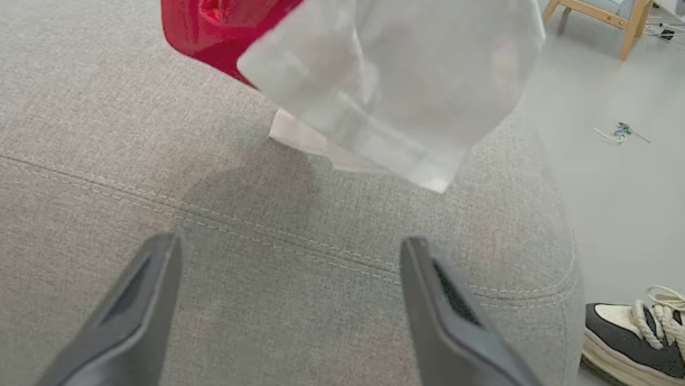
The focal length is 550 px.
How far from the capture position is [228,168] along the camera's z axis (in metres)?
0.324

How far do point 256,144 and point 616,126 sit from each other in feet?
6.436

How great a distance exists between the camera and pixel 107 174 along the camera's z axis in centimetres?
30.7

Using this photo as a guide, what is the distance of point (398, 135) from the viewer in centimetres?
22.9

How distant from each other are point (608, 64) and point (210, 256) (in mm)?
2934

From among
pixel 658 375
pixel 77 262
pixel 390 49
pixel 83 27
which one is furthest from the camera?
pixel 658 375

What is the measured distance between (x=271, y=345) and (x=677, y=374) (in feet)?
2.200

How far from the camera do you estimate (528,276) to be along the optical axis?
0.333m

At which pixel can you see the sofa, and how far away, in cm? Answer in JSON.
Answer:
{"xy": [28, 207], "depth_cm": 29.9}

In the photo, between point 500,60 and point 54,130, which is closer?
point 500,60

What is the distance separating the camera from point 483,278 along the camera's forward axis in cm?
32.2

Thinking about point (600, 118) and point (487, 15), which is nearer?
point (487, 15)

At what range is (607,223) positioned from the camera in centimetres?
137.8

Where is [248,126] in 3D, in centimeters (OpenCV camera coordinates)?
(-6.0, -4.3, 35.0)

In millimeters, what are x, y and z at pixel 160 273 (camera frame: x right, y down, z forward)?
(-32, 14, 93)

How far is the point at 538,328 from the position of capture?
12.79 inches

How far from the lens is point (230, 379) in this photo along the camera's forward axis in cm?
31.6

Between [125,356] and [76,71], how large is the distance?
0.334 m
